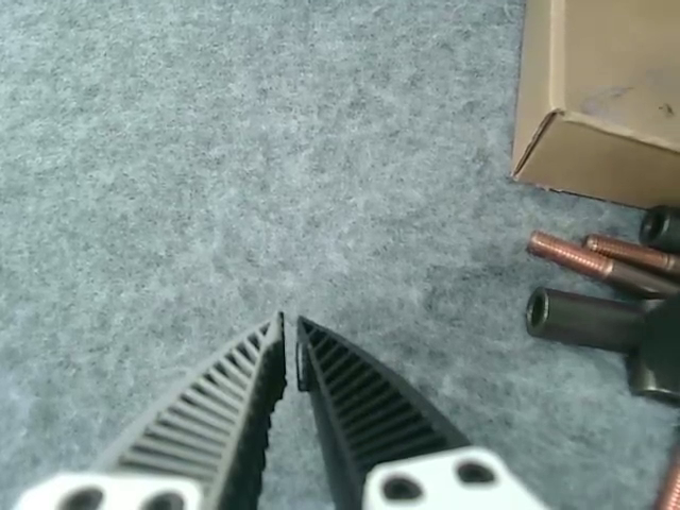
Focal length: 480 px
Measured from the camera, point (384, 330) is 16.2 centimeters away.
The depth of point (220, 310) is 17.1 centimeters.
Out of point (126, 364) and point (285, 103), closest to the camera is point (126, 364).
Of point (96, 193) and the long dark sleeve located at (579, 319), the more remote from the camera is point (96, 193).
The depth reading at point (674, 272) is 17.0 centimeters.
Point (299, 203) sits 18.0 centimeters from the camera.
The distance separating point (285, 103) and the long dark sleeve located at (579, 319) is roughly 13.6 centimeters.
